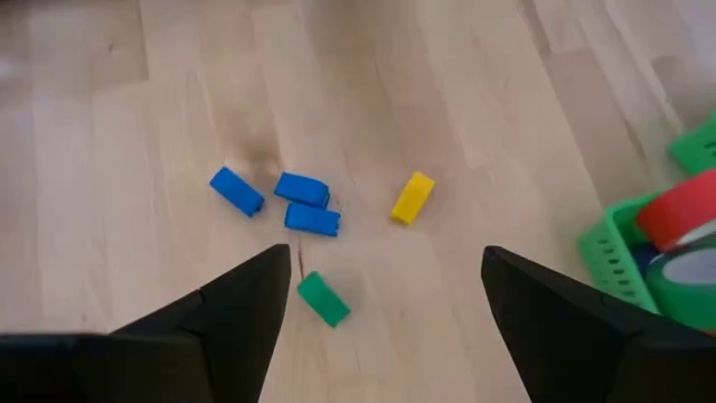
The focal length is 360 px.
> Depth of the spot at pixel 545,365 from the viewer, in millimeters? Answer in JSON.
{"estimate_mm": 77}
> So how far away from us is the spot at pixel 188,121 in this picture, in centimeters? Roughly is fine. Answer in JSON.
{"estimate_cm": 29}
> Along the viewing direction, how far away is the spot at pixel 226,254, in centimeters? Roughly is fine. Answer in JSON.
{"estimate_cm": 27}
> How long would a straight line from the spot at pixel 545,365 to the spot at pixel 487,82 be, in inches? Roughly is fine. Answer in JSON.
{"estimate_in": 11}
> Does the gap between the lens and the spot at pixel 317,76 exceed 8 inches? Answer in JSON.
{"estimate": true}
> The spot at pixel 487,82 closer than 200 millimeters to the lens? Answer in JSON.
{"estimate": false}
